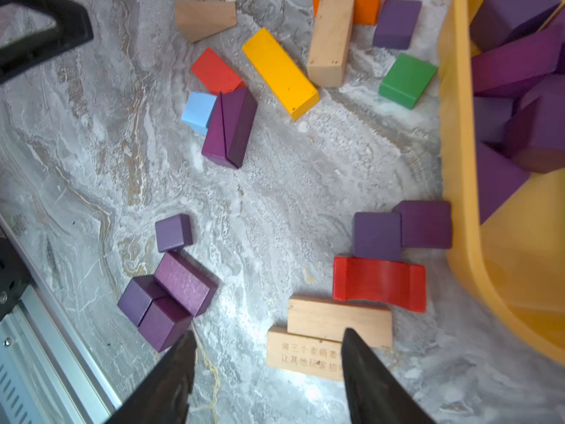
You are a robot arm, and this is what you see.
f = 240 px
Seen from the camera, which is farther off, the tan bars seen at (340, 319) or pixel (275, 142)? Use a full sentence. Comparing how far the tan bars seen at (340, 319) and pixel (275, 142) are from the camera, the farther is pixel (275, 142).
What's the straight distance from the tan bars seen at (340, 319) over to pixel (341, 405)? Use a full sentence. The distance separating the tan bars seen at (340, 319) and pixel (341, 405) is roughly 6.4 cm.
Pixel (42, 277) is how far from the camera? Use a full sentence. Looking through the camera, pixel (42, 277) is about 27.4 cm away.
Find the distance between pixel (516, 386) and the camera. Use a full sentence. Along the camera's viewing axis, pixel (516, 386) is 16.9 cm out.
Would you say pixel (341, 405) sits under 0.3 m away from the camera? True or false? true
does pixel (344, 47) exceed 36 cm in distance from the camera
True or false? false
